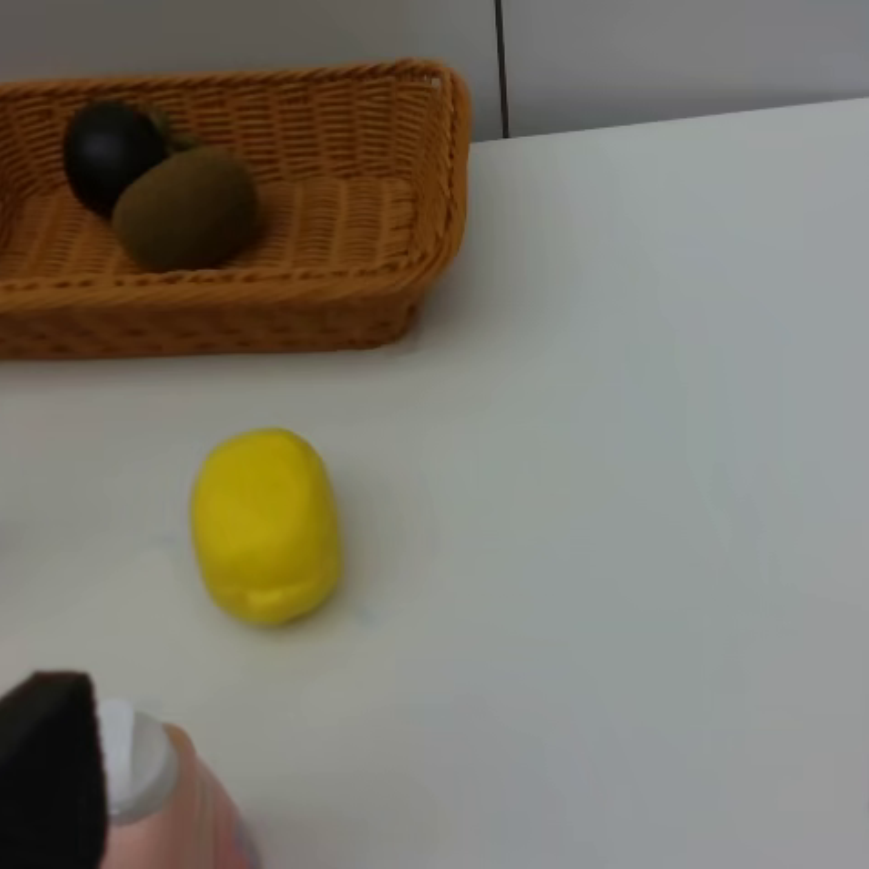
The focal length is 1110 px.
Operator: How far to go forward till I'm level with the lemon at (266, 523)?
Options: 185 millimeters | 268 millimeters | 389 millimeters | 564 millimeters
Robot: 268 millimeters
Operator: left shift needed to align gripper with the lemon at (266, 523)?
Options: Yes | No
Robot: Yes
